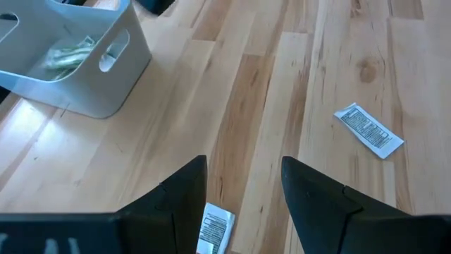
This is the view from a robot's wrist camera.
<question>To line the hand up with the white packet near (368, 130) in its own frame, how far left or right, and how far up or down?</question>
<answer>right by 0.136 metres, down by 0.026 metres</answer>
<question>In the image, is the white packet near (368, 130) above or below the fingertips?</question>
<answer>above</answer>
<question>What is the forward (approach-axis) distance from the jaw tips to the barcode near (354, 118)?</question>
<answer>0.135 metres</answer>
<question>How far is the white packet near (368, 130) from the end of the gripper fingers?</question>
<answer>0.186 metres</answer>
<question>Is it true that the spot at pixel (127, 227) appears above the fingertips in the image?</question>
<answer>no</answer>
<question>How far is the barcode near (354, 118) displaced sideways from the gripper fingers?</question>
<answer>right by 0.126 metres</answer>
